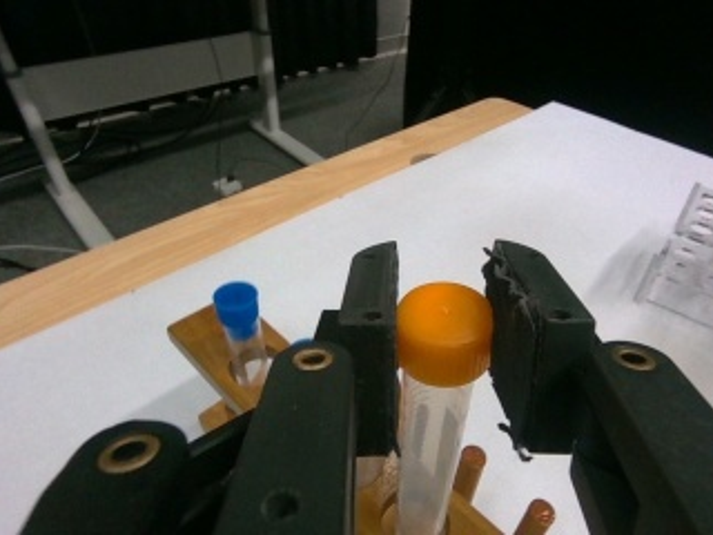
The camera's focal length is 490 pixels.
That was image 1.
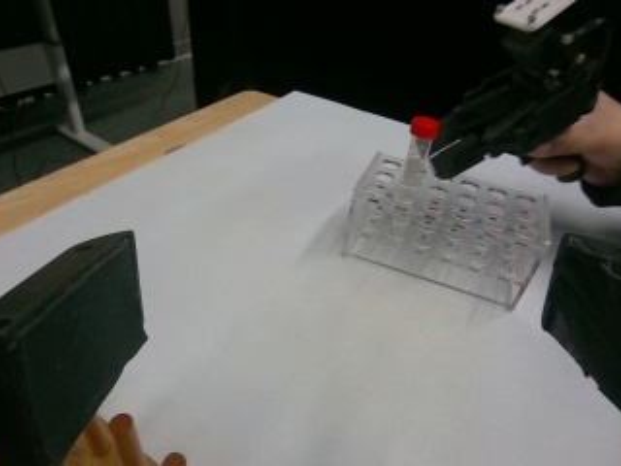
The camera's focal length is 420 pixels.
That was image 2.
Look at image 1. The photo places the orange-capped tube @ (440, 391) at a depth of 0.094 meters.
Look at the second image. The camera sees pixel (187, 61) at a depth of 2.683 meters.
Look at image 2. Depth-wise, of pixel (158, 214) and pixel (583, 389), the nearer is pixel (583, 389).
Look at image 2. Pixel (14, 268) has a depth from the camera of 0.348 meters.
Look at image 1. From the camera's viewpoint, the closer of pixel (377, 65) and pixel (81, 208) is pixel (81, 208).
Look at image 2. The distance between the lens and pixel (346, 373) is 0.296 meters.
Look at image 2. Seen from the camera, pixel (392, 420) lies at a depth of 0.271 meters.
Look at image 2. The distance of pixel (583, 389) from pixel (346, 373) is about 0.169 meters.
